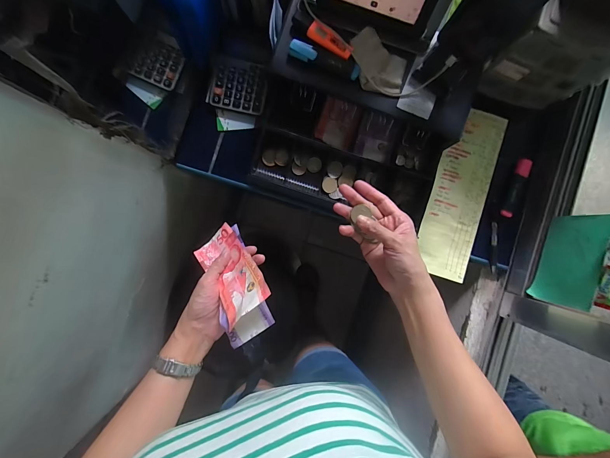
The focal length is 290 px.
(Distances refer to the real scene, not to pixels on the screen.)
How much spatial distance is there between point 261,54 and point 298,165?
0.819ft

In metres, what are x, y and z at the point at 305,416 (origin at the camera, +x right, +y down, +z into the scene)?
(0.000, 0.140, 0.215)

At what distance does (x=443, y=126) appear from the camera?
1.616ft

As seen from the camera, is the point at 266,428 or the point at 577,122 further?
the point at 577,122

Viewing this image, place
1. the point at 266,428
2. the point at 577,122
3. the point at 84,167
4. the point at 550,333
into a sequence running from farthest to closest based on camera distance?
the point at 577,122
the point at 550,333
the point at 84,167
the point at 266,428

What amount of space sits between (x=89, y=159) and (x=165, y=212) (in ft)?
0.864

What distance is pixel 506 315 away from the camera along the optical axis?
569 mm

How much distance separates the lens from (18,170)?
0.270 metres

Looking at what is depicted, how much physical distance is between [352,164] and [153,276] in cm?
49.2

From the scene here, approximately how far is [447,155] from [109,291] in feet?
2.172

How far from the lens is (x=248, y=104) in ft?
1.761

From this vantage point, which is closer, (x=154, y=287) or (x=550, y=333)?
(x=550, y=333)

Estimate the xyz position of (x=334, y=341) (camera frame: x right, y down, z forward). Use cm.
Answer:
(13.1, 49.8, 127.3)

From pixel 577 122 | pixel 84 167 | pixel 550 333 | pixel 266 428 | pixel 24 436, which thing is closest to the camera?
pixel 266 428

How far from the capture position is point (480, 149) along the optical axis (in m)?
0.571

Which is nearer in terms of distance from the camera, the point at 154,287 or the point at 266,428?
the point at 266,428

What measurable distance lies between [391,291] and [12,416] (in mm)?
487

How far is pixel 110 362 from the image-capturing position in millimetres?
555

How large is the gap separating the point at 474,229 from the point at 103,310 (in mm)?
691

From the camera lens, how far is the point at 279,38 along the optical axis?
0.465 m

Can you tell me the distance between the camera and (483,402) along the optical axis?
303mm

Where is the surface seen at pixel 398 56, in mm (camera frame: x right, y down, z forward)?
(154, -282, 473)

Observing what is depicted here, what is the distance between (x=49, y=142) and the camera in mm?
291
